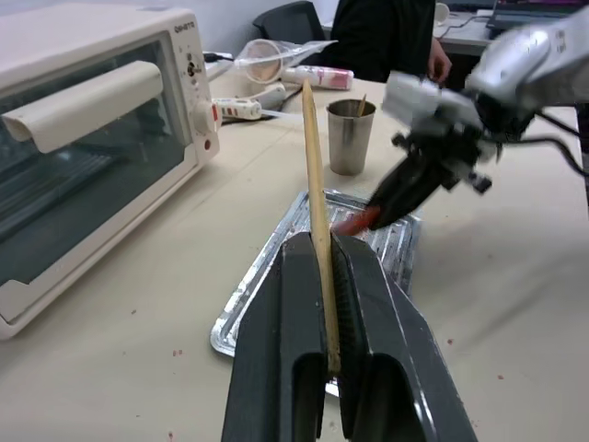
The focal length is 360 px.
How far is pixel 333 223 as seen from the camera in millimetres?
395

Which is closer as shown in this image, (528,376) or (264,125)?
(528,376)

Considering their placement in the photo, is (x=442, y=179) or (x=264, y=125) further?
(x=264, y=125)

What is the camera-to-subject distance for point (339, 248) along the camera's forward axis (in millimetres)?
83

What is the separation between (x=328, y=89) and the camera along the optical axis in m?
0.740

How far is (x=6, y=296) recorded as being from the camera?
27.6 cm

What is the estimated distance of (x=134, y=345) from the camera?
0.292 meters

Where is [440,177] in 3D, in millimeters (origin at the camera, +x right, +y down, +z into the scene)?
(125, -39, 310)

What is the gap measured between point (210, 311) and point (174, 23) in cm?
28.8

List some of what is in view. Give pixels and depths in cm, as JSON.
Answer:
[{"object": "wooden skewer", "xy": [315, 194], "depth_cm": 10.6}]

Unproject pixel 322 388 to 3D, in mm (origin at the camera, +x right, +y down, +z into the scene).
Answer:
(5, 28, 61)

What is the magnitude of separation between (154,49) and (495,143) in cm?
32.6

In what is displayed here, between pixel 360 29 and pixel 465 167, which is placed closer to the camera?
pixel 465 167

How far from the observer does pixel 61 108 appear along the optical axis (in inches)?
9.71

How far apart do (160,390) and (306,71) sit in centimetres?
63.6

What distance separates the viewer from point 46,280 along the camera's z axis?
301 millimetres

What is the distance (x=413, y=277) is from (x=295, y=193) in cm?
18.5

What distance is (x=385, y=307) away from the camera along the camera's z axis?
66 millimetres
